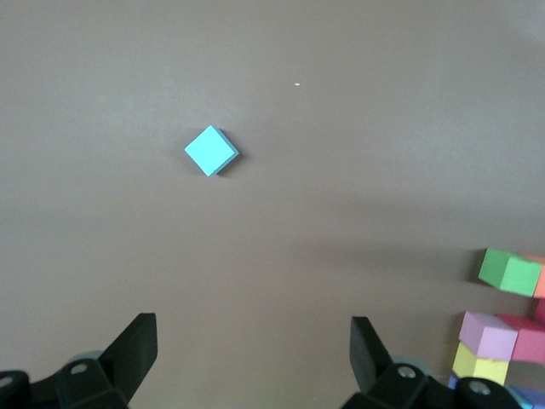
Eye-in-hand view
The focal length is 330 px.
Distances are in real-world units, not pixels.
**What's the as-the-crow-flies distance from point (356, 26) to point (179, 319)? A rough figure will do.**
Somewhere around 627 mm.

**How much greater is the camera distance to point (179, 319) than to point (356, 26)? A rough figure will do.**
Looks like 86 mm.

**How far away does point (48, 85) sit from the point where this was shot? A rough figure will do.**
Around 579 mm.

